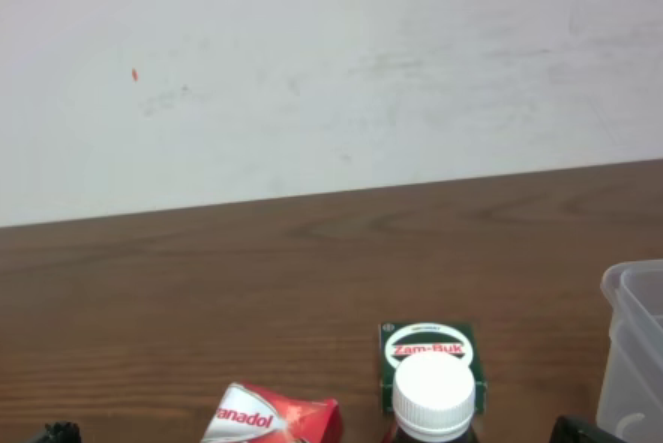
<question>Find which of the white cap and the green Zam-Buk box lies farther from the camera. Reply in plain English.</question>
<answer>Given the white cap and the green Zam-Buk box, the farther one from the lens is the green Zam-Buk box.</answer>
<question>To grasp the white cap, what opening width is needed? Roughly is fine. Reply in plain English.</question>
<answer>For the white cap, the width is 29 millimeters.</answer>
